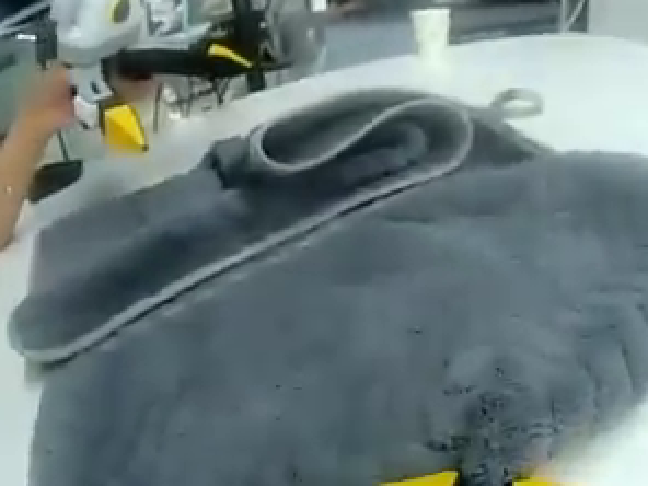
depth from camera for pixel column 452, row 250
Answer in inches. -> I'd estimate 7.5 inches.
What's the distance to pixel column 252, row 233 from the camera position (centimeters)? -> Looks like 26.2 centimeters.
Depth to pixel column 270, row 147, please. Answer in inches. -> Its depth is about 11.7 inches.
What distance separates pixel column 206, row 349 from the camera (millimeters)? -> Its depth is about 179 millimeters.
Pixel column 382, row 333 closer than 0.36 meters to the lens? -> yep
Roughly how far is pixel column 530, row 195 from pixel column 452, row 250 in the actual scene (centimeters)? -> Close to 5.8 centimeters.
